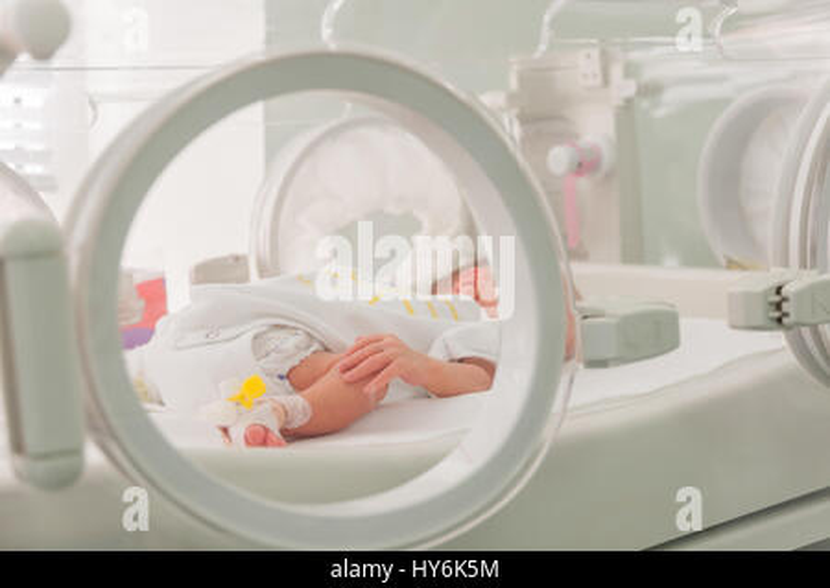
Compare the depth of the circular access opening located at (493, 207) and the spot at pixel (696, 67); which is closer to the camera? the circular access opening located at (493, 207)
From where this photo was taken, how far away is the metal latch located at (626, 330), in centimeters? 76.1 centimeters
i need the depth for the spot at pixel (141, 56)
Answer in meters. 0.731 meters
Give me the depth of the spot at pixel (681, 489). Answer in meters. 0.822 meters
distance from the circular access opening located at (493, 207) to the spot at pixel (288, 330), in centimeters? 15.6 centimeters
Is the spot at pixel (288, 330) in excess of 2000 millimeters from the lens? no
